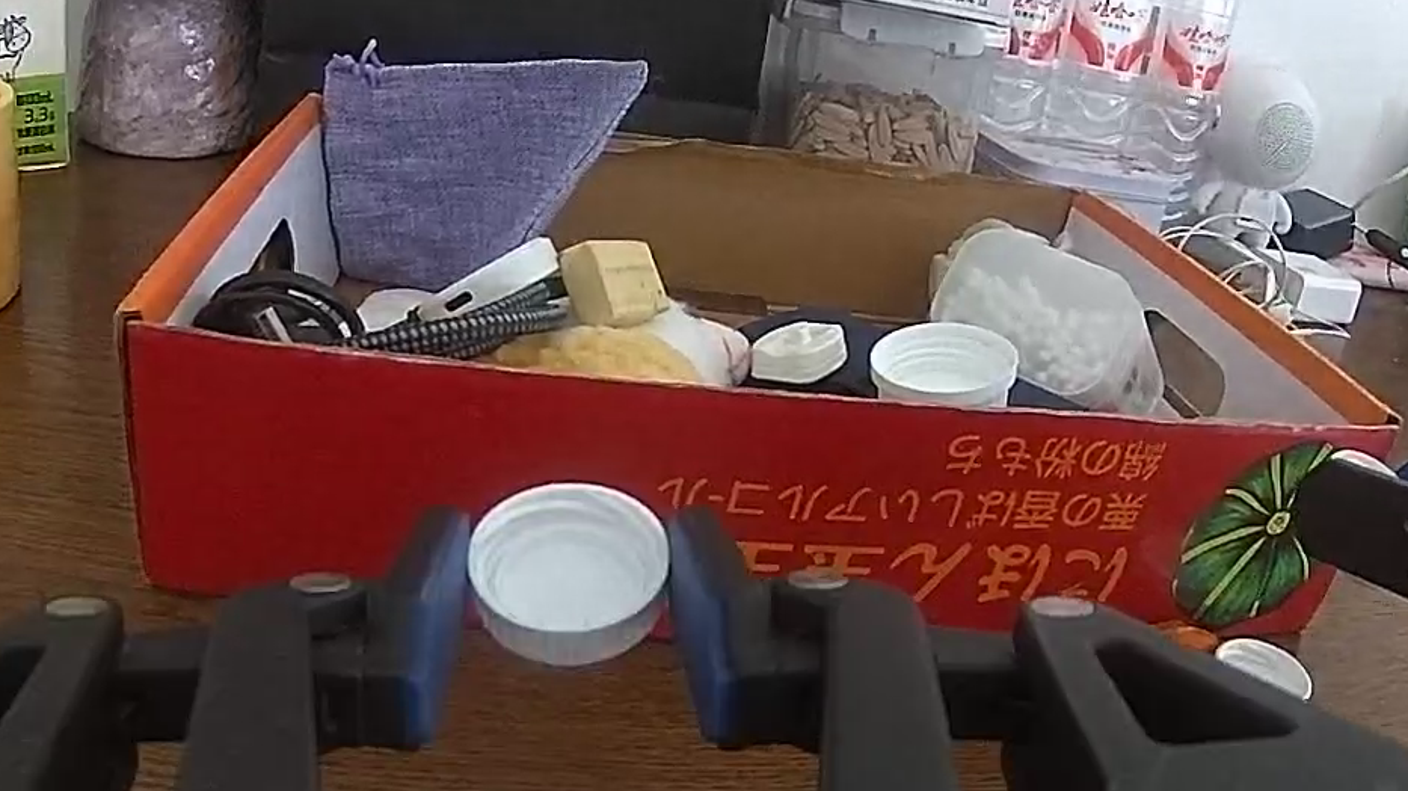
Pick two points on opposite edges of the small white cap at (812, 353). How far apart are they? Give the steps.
True span: about 2.8 cm
Opposite edges: (752, 353), (847, 353)
Span in the image = 847 - 752 = 95 px
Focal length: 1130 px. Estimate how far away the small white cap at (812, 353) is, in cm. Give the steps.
Depth = focal length * true span / span in the image = 1130 * 2.8 / 95 = 33.3 cm
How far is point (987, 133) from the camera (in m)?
0.604
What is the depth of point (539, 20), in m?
0.557
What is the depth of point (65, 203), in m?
0.498
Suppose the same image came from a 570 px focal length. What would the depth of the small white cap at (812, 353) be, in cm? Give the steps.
Depth = focal length * true span / span in the image = 570 * 2.8 / 95 = 16.8 cm
